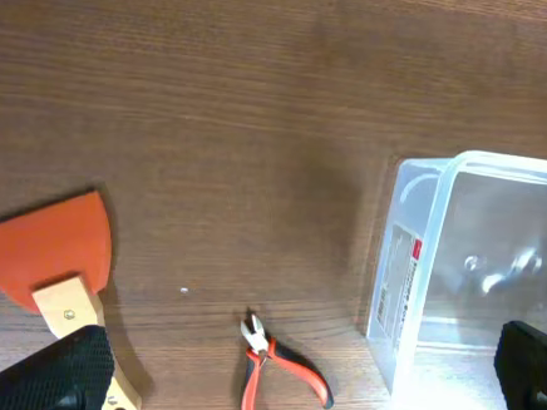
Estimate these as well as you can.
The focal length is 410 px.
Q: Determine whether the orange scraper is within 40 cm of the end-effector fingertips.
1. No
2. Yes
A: 2.
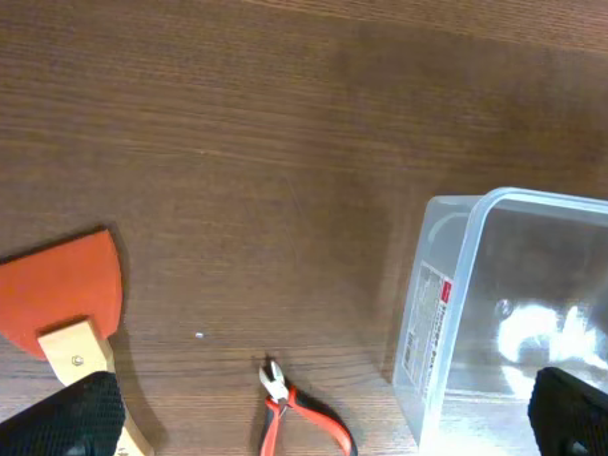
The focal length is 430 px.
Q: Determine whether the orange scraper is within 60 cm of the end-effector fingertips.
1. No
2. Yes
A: 2.
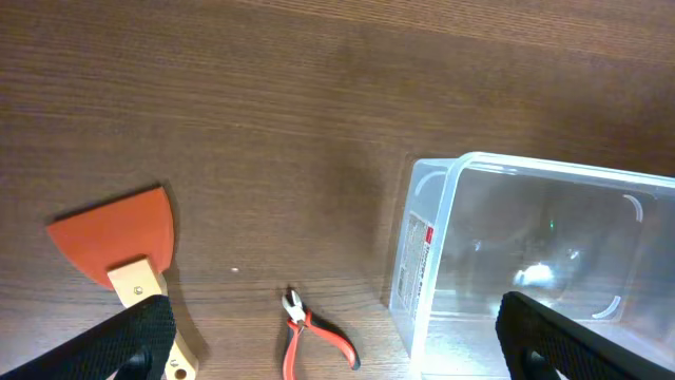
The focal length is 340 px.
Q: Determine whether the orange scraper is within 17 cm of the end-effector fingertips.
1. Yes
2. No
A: 2.
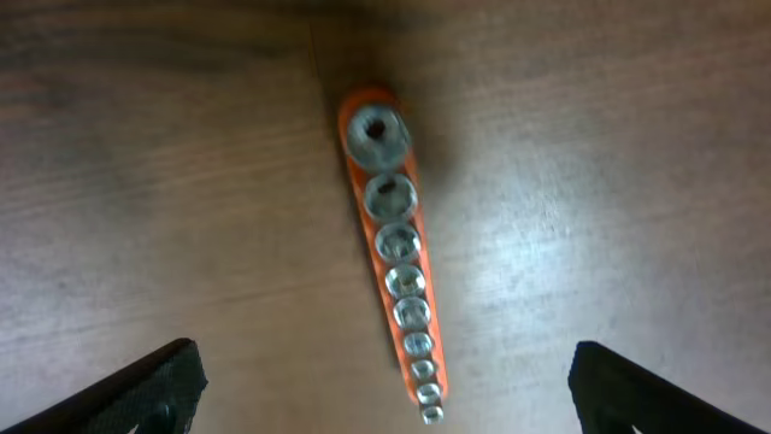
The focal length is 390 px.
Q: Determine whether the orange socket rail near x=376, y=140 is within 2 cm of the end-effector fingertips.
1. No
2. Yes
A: 1.
